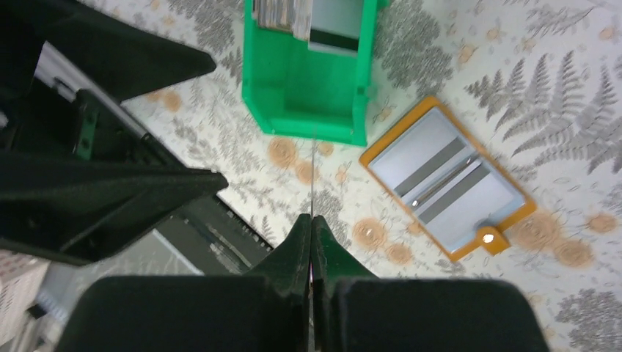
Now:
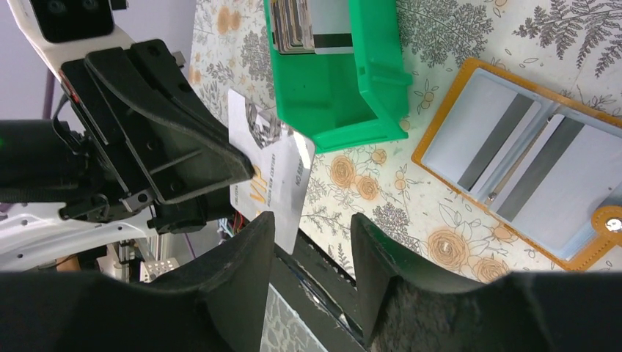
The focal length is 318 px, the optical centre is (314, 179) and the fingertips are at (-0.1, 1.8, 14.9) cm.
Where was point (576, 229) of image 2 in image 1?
[464, 234]
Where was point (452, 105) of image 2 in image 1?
[407, 128]
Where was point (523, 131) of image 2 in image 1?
[452, 164]
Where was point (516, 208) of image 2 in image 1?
[432, 216]
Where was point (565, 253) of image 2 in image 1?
[452, 248]
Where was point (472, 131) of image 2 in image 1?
[416, 153]
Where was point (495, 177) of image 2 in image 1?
[423, 190]
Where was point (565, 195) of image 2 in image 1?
[464, 213]
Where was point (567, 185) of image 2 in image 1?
[467, 207]
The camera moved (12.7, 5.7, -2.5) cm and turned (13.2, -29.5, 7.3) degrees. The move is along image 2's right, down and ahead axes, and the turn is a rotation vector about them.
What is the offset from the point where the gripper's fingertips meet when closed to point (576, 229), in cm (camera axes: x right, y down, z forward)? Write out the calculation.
In image 1: (464, 234)
Lens distortion: small
With the camera's turn undone = (464, 234) rotated by (-13.2, 29.5, -7.3) degrees = (818, 327)
Parallax in x = 818 - 576 = 242 px
Pixels from centre = 818 - 314 = 504 px
Depth = (focal length × move right - pixels from centre × move ahead) / parallax = (318 × 12.7 - 504 × (-2.5)) / 242 = (4038.6 - (-1260)) / 242 = 5298.6 / 242 = 21.9 cm
Right of the camera ≈ 18.4 cm
Down from the camera ≈ 3.4 cm
From the fingertips = (right, down, depth) - fingertips = (18.4, 3.4, 21.9) - (-0.1, 1.8, 14.9) = (18.5, 1.6, 7.0) cm
Is that point where the fingertips would close? no
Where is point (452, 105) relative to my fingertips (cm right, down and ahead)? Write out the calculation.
In image 1: (407, 128)
Lens distortion: small
With the camera's turn undone = (407, 128) rotated by (-13.2, 29.5, -7.3) degrees = (630, 170)
Parallax in x = 630 - 452 = 178 px
Pixels from centre = 630 - 314 = 316 px
Depth = (focal length × move right - pixels from centre × move ahead) / parallax = (318 × 12.7 - 316 × (-2.5)) / 178 = (4038.6 - (-790)) / 178 = 4828.6 / 178 = 27.1 cm
Right of the camera = (x - centre x) × depth / focal length = (452 - 314) × 27.1 / 318 = 11.8 cm
Down from the camera = (y - centre y) × depth / focal length = (105 - 179) × 27.1 / 318 = -6.3 cm
From the fingertips = (right, down, depth) - fingertips = (11.8, -6.3, 27.1) - (-0.1, 1.8, 14.9) = (11.9, -8.1, 12.2) cm
Is that point where the fingertips would close? no
